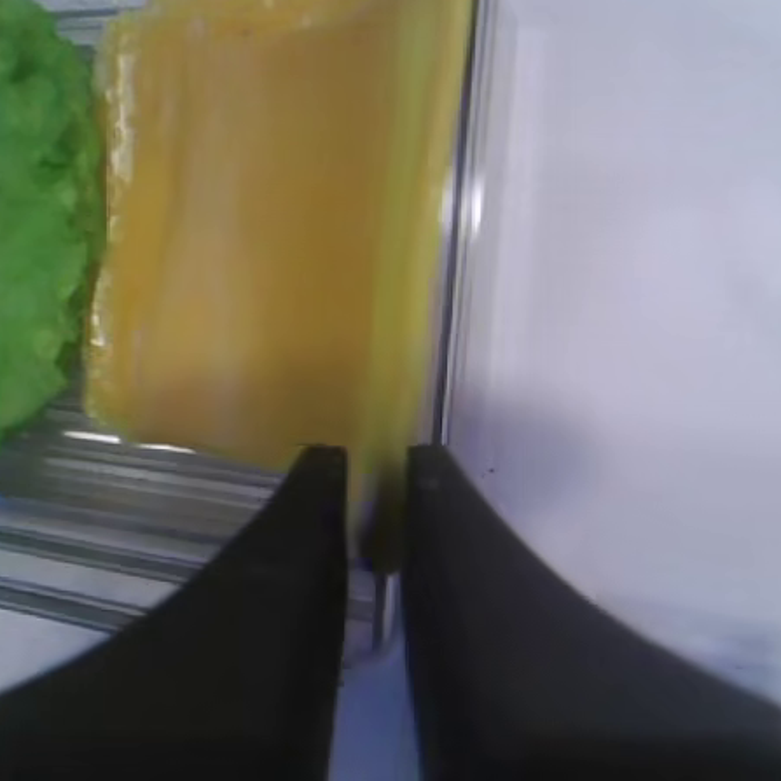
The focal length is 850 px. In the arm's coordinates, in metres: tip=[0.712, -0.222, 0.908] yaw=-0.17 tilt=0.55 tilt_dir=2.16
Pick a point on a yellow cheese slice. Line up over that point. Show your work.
Yellow cheese slice: pixel (266, 222)
Spot straight below the gripper: (385, 504)
Gap right in the image ≈ -0.033 m
Gap up in the image ≈ 0.046 m
Image right, in the arm's axes = (cos(yaw), sin(yaw)) = (cos(-0.17), sin(-0.17)) = (0.986, -0.169)
Image up, in the arm's axes = (-sin(yaw), cos(yaw)) = (0.169, 0.986)
Move = gap right * image right + gap up * image up = -0.033 * (0.986, -0.169) + 0.046 * (0.169, 0.986) = (-0.025, 0.051) m
Target = tip + move = (0.712, -0.222) + (-0.025, 0.051) = (0.687, -0.171) m
Length of the move = sqrt((-0.025)^2 + 0.051^2) = 0.057 m
Lined up before moving (within 0.02 m)? 0.057 >= 0.02, so no
